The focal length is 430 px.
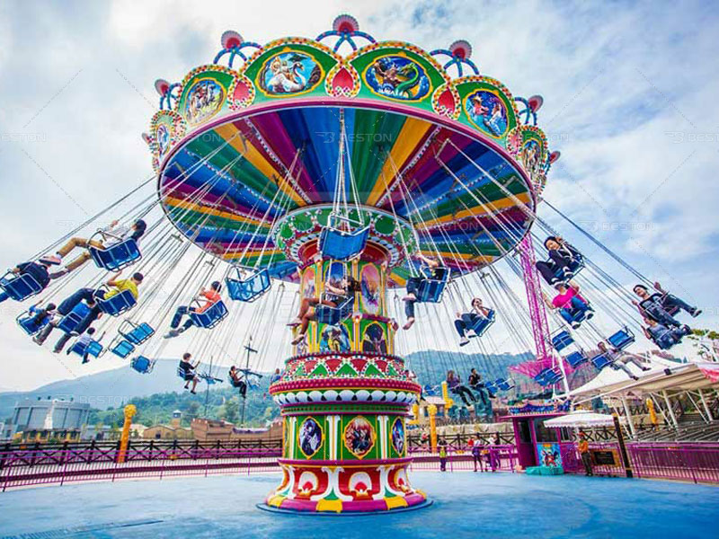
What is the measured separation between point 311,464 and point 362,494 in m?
1.28

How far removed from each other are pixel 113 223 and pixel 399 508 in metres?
8.19

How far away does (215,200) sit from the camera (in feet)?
39.1

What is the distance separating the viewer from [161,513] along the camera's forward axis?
30.2ft

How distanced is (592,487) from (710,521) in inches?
218

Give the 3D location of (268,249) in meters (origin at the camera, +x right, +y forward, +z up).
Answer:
(-3.05, 14.41, 0.68)

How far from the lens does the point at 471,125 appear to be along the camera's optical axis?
9.12 metres

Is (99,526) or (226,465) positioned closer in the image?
(99,526)

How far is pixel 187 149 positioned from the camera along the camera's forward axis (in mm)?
10000

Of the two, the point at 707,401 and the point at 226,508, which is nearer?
the point at 226,508

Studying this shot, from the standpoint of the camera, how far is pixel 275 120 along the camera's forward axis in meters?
9.20

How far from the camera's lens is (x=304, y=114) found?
9070 millimetres

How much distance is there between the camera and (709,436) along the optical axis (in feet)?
59.2

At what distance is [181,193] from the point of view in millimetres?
11602

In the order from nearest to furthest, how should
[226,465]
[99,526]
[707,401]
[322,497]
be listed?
[99,526] → [322,497] → [226,465] → [707,401]

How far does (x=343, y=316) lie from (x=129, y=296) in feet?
14.1

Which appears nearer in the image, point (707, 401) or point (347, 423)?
point (347, 423)

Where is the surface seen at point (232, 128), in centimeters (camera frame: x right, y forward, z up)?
(-275, 931, 306)

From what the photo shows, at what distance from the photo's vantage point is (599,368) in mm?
10406

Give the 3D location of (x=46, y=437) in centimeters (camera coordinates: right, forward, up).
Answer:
(-3524, 4847, -1896)

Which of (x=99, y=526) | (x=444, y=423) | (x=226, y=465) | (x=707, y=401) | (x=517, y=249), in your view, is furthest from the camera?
(x=444, y=423)

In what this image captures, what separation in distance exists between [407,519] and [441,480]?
26.0ft

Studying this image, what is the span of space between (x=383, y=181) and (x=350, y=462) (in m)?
6.76
